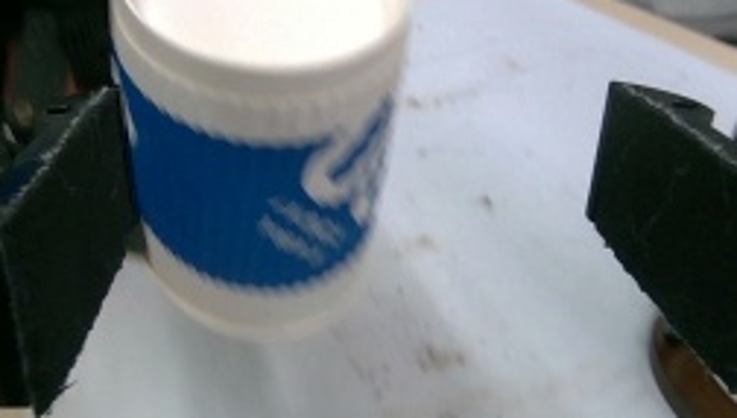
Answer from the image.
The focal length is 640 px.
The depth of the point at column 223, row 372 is 0.289m.
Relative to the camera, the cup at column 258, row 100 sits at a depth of 0.123m.
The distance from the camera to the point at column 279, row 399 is 0.278m.
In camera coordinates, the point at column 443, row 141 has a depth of 0.427m.
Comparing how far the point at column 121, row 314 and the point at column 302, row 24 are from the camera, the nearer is the point at column 302, row 24.
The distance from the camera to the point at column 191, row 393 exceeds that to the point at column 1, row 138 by 0.111m.
